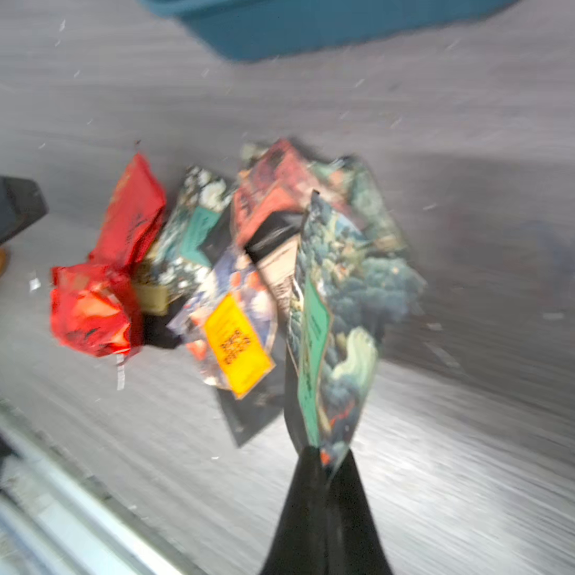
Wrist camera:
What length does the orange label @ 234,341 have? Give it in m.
I'd guess 0.047 metres.
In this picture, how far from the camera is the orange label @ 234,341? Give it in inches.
It's roughly 7.9 inches from the lens.
